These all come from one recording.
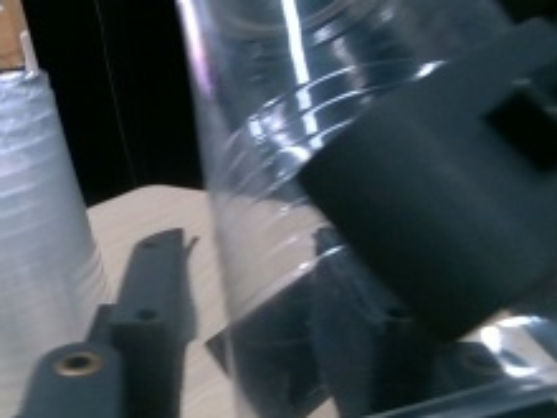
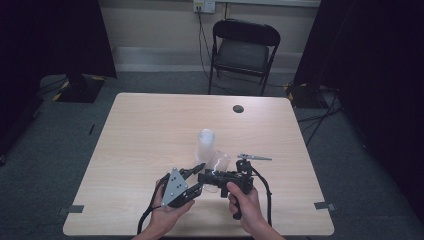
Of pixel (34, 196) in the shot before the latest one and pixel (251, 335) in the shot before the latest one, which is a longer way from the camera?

pixel (34, 196) in the shot before the latest one

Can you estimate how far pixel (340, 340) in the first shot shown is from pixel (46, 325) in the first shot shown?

about 8.3 centimeters

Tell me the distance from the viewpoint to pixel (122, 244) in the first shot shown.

about 51.6 centimeters

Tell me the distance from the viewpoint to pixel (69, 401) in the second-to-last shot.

about 6.5 centimeters

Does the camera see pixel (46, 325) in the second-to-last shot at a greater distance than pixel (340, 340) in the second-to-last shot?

yes

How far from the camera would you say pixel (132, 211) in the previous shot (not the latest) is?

about 60.8 centimeters

